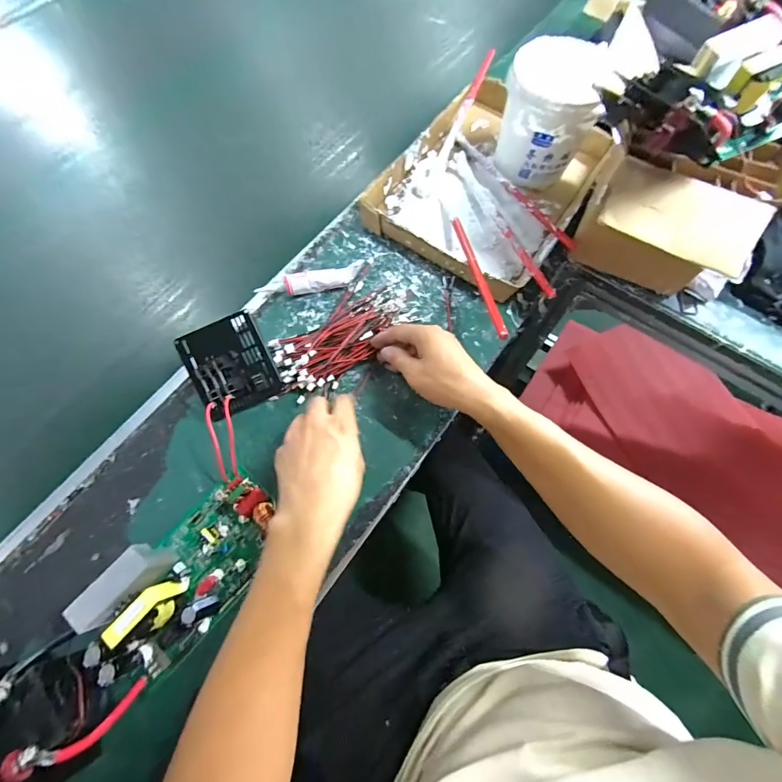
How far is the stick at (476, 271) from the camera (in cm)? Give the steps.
Endpoints: (453, 218), (505, 339)
Actual size ≈ 15.0 cm
Size in the image = √((505 − 453)² + (339 − 218)²) = 132 px
Focal length ≈ 380 px
Depth = focal length × actual size ÷ size in the image = 380 × 15.0 ÷ 132 = 43.2 cm
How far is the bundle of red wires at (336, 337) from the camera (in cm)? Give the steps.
Endpoints: (282, 391), (395, 303)
Actual size ≈ 16.7 cm
Size in the image = √((395 − 282)² + (391 − 303)²) = 143 px
Depth = focal length × actual size ÷ size in the image = 380 × 16.7 ÷ 143 = 44.4 cm
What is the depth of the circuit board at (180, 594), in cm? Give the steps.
Endpoints: (260, 486), (102, 689)
Actual size ≈ 23.4 cm
Size in the image = √((260 − 102)² + (689 − 486)²) = 257 px
Depth = focal length × actual size ÷ size in the image = 380 × 23.4 ÷ 257 = 34.6 cm
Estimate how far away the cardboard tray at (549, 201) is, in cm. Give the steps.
Endpoints: (419, 135), (572, 218)
Actual size ≈ 24.1 cm
Size in the image = √((572 − 419)² + (218 − 135)²) = 174 px
Depth = focal length × actual size ÷ size in the image = 380 × 24.1 ÷ 174 = 52.6 cm
